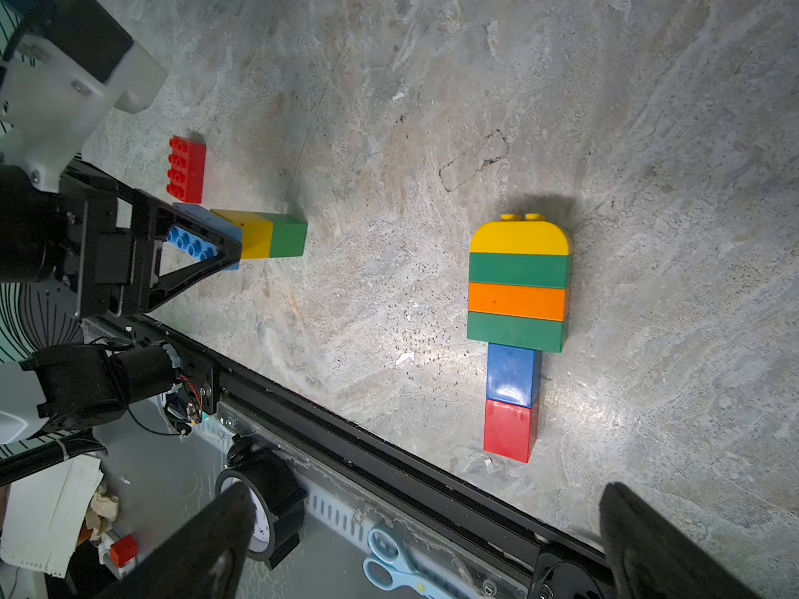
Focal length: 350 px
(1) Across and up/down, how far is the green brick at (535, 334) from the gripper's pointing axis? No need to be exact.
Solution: To center the green brick at (535, 334) on the tool axis, the gripper moves 72 millimetres to the right and 28 millimetres down.
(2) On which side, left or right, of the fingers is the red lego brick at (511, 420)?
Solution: Aligning the TCP with the red lego brick at (511, 420) requires a shift to the right.
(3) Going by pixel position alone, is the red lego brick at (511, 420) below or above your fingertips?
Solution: In the image, the red lego brick at (511, 420) is above the fingertips.
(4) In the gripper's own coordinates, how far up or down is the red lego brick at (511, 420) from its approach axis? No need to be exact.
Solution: The TCP, moving up or down in the gripper's own frame to center on the red lego brick at (511, 420), needs to go 87 millimetres down.
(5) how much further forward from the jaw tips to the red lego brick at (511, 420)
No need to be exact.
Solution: Along where the gripper points, the separation between its tips and the red lego brick at (511, 420) is 122 millimetres.
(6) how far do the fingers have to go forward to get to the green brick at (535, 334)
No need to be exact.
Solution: Along the tool axis, the green brick at (535, 334) sits beyond the tool tip by 133 millimetres.
